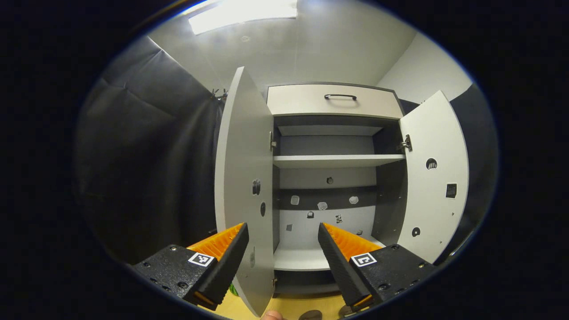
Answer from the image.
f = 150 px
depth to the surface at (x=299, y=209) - 64.2 centimeters
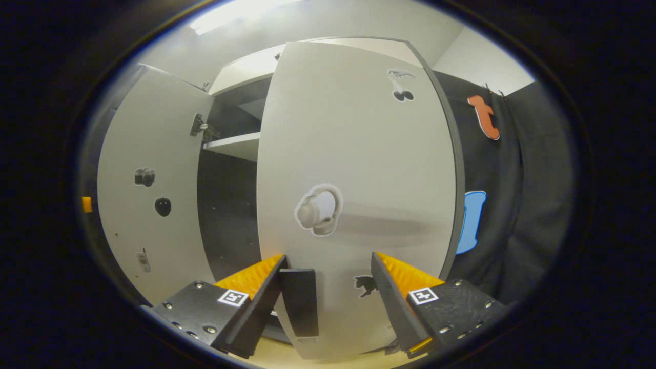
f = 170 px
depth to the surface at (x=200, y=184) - 30.7 centimeters
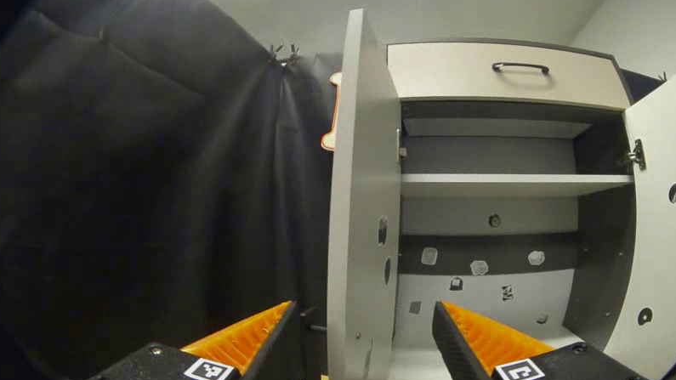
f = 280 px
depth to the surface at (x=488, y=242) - 59.6 centimeters
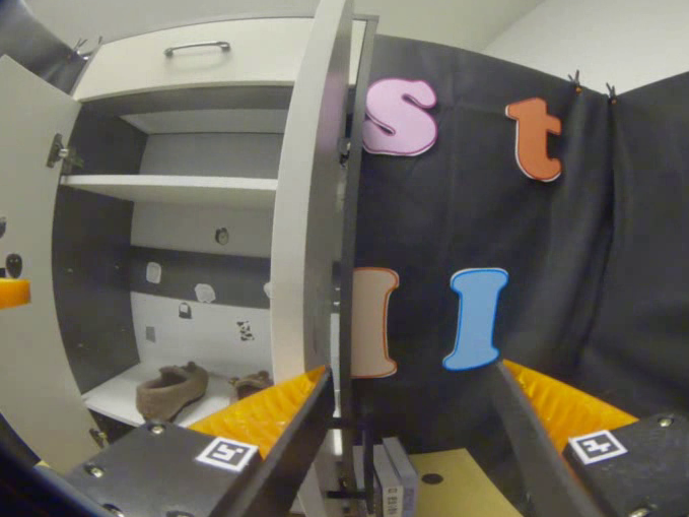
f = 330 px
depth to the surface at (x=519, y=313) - 71.0 centimeters
